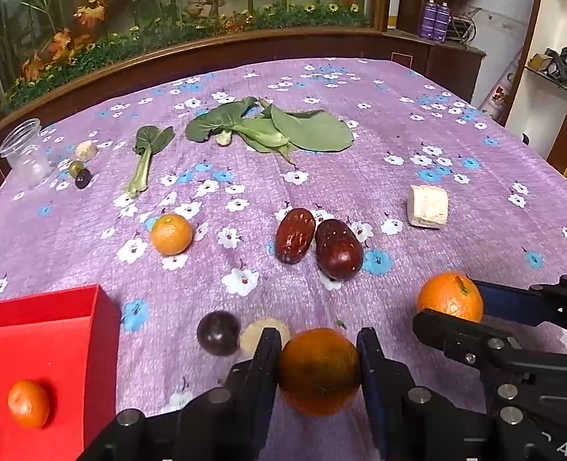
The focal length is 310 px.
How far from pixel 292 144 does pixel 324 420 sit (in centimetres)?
28.4

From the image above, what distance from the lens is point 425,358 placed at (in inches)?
6.54

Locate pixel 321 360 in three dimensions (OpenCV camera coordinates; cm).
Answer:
(1.2, 4.4, 9.7)

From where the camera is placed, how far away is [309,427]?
0.143 meters

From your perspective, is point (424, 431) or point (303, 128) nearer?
point (424, 431)

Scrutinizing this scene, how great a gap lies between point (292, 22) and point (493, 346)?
141.0cm

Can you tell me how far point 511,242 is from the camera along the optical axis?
0.759ft

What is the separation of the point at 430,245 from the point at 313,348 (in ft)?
0.581

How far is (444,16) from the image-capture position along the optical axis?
3.451ft

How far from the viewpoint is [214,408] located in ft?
0.232

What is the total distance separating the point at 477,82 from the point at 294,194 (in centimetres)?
170.5

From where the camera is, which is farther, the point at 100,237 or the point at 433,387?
the point at 100,237

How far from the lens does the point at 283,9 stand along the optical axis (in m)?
1.095

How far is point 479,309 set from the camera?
0.127 metres

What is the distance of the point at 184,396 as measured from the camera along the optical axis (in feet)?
0.518

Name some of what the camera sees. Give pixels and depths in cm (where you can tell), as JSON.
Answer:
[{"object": "pale root chunk", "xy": [428, 206], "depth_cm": 23.0}, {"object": "stalk", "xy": [145, 155], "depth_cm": 33.8}, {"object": "dark plum", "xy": [218, 333], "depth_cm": 17.0}, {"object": "red tray", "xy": [86, 320]}, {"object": "loose tangerine", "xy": [171, 233], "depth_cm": 22.5}, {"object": "clear cup", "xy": [23, 151]}]

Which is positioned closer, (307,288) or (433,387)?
(433,387)

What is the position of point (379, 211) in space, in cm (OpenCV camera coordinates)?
(8.5, -1.7, 26.4)
